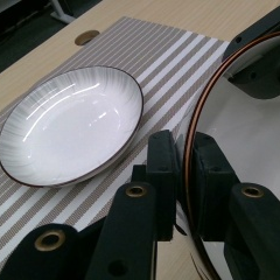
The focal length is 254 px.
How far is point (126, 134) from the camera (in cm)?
29.0
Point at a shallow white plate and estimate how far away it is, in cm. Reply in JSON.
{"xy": [69, 131], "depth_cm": 32.0}
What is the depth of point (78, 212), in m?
0.26
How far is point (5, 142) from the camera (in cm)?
30.2
